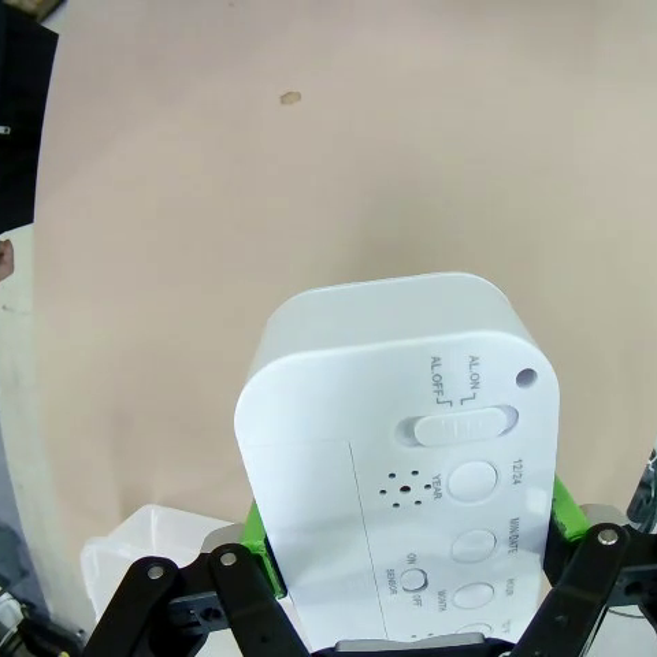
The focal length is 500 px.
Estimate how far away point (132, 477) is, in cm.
44.5
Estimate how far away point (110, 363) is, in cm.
41.2
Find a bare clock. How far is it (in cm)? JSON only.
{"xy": [397, 467], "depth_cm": 10.2}
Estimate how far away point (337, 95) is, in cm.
33.6
